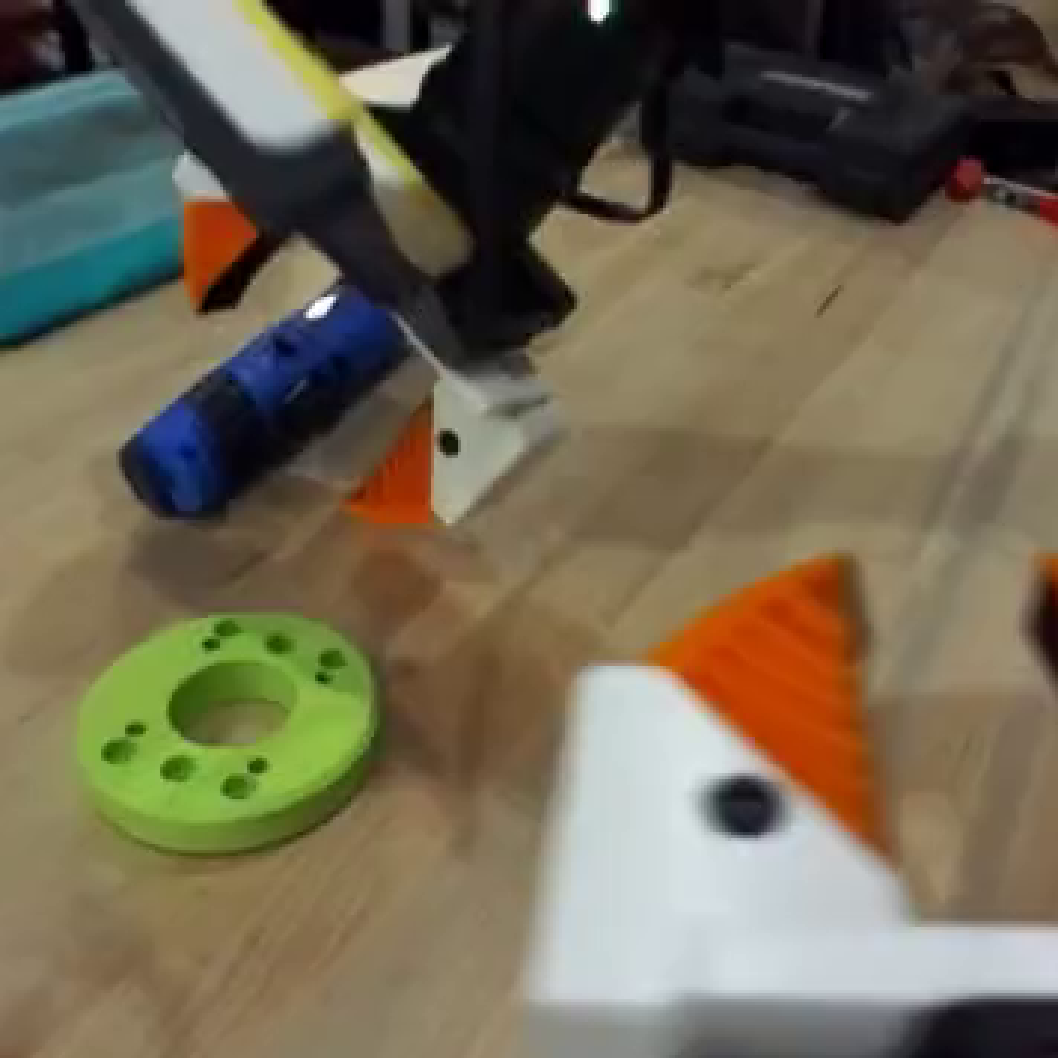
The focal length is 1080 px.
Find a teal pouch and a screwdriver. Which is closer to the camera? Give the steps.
Teal pouch: pixel (4, 203), depth ≈ 52.4 cm
Screwdriver: pixel (271, 402), depth ≈ 46.1 cm
Comparison: 46.1 < 52.4
Closer to the camera: screwdriver
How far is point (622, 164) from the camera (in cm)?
84.9
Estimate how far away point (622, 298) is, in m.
0.659
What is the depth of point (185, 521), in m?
0.441
